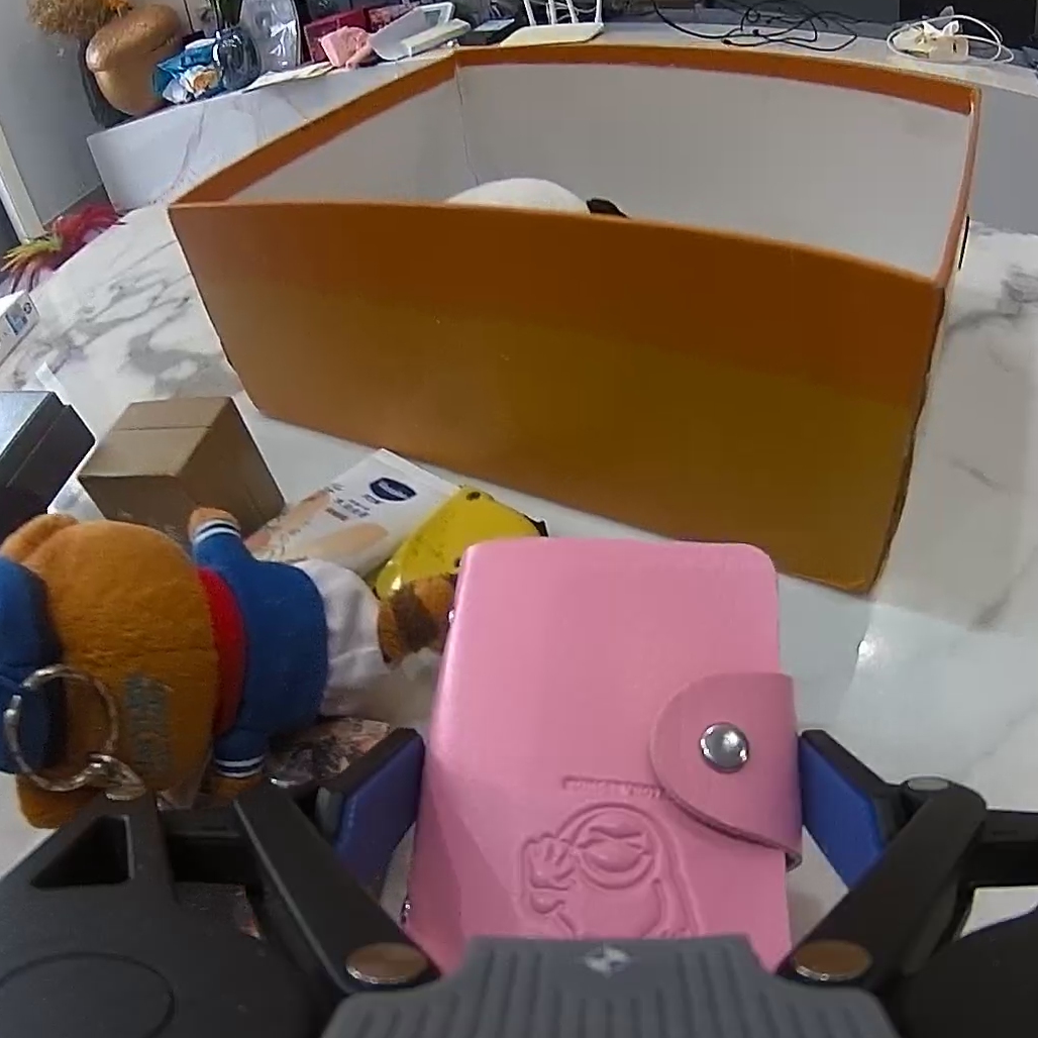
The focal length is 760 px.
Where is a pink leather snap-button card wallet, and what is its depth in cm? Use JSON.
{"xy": [615, 693], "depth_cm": 13.4}
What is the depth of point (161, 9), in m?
1.462
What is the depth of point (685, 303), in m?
0.185
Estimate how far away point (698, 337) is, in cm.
19.2
